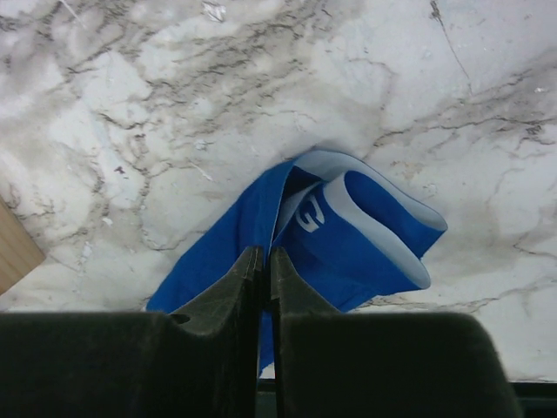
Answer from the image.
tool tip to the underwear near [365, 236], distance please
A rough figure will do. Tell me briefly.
Estimated at 6 centimeters.

